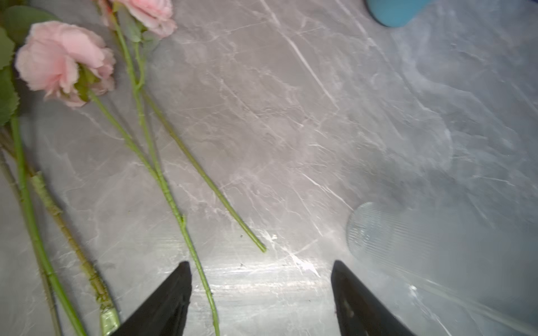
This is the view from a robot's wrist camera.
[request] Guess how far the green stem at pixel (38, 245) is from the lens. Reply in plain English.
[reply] Roughly 19.0 cm.
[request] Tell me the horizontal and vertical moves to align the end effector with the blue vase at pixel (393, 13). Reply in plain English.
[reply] 21.7 cm to the right and 15.6 cm up in the end effector's frame.
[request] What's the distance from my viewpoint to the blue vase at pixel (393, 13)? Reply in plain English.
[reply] Somewhere near 30.4 cm.
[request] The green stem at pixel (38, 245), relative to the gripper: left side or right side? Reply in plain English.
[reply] My answer: left.
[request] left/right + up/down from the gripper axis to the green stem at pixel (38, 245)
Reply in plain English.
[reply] The sideways and vertical offset from the gripper's axis to the green stem at pixel (38, 245) is 22.4 cm to the left and 6.6 cm down.
